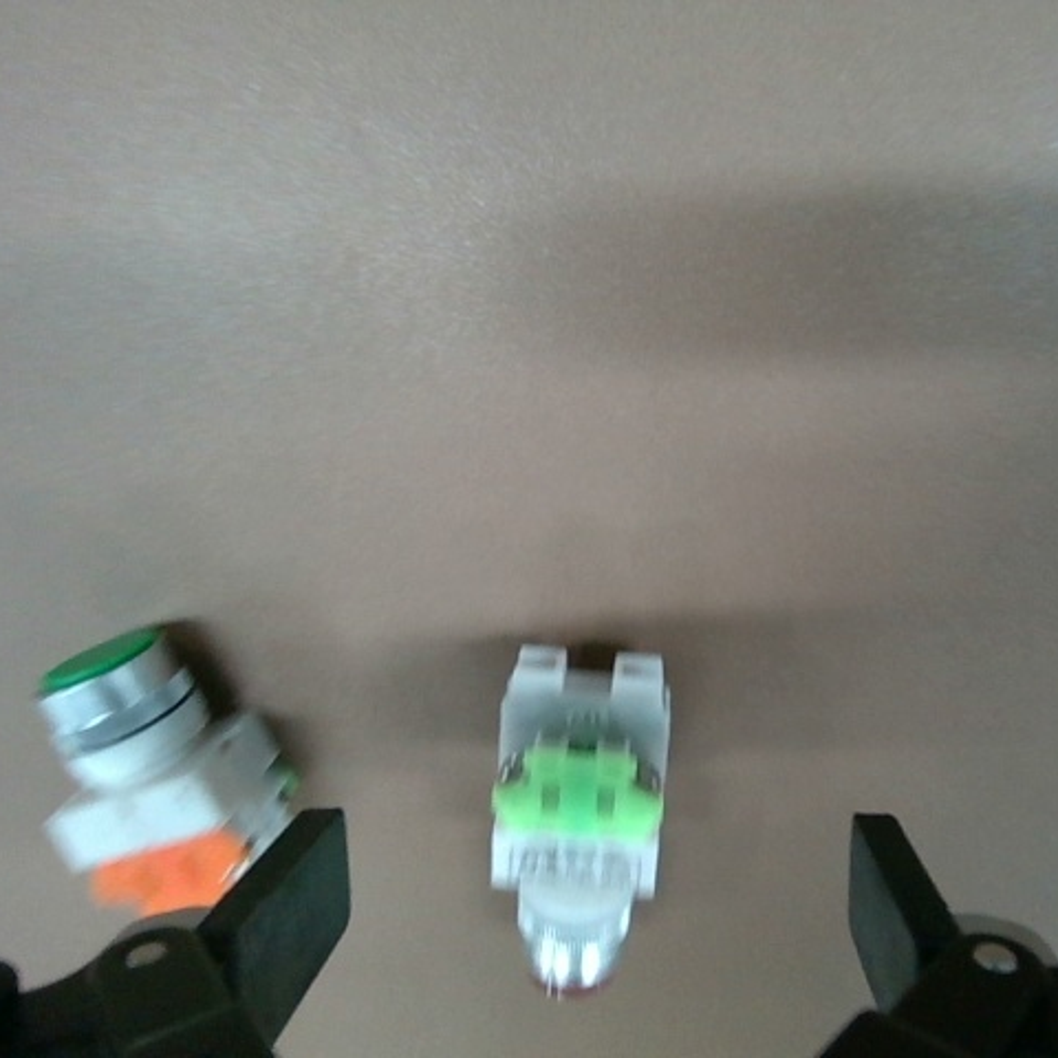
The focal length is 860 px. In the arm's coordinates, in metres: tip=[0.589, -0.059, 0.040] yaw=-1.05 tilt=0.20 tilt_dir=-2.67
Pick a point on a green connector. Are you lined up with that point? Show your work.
Green connector: at (574, 792)
Where the gripper would land: (605, 803)
Gap right in the image ≈ -0.007 m
Gap up in the image ≈ 0.003 m
Image right, in the arm's axes = (cos(yaw), sin(yaw)) = (cos(-1.05), sin(-1.05)) = (0.498, -0.867)
Image up, in the arm's axes = (-sin(yaw), cos(yaw)) = (0.867, 0.498)
Move = gap right × image right + gap up × image up = -0.007 × (0.498, -0.867) + 0.003 × (0.867, 0.498) = (-0.001, 0.008) m
New position = tip + move = (0.589, -0.059) + (-0.001, 0.008) = (0.588, -0.051) m
Length of the move = √((-0.001)² + 0.008²) = 0.008 m
Lined up (within 0.02 m)? 0.008 < 0.02, so yes
